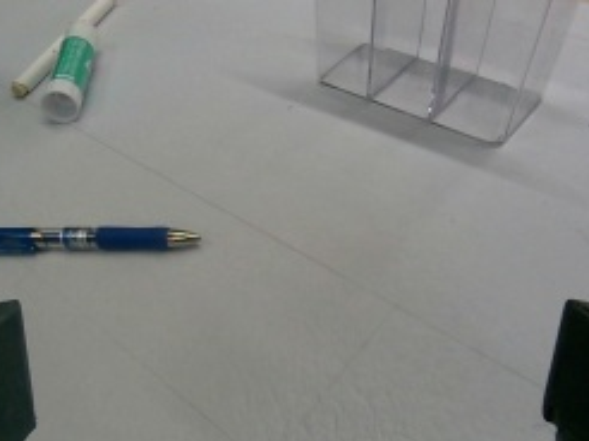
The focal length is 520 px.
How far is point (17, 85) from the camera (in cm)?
37.8
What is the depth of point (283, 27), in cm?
39.7
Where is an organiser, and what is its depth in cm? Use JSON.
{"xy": [448, 61], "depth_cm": 27.0}
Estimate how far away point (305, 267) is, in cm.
25.3
